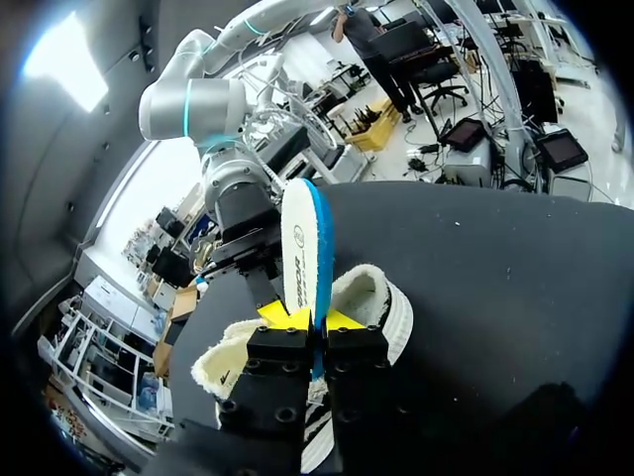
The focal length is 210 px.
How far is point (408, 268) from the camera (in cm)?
19.0
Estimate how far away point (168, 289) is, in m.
2.87
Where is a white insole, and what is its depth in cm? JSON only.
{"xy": [299, 249], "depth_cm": 11.2}
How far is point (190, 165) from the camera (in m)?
3.72
